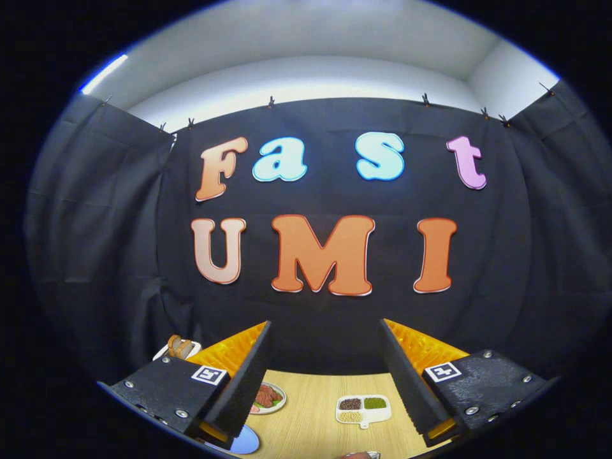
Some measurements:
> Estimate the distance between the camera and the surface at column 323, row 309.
roughly 70.2 cm
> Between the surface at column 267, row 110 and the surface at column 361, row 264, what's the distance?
roughly 98.6 cm
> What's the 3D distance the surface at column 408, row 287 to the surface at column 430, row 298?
roughly 10.5 cm
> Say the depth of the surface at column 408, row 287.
roughly 64.0 cm
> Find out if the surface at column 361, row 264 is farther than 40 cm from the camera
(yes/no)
yes
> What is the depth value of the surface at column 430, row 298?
roughly 61.5 cm
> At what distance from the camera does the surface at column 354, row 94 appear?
roughly 89.7 cm
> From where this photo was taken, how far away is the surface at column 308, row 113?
roughly 86.7 cm
